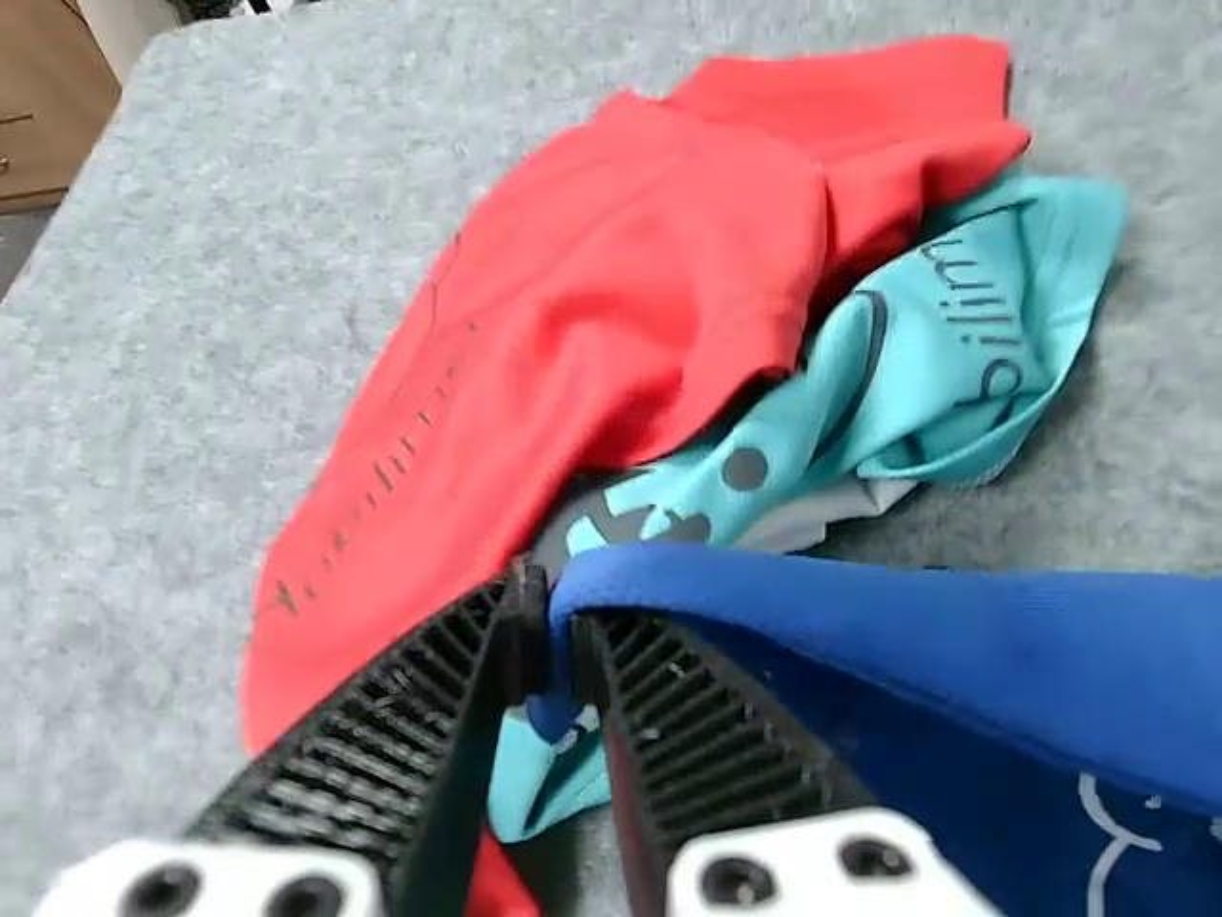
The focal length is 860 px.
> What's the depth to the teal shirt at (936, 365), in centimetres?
Approx. 18.5 cm
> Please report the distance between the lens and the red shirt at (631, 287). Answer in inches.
Approx. 7.4 in
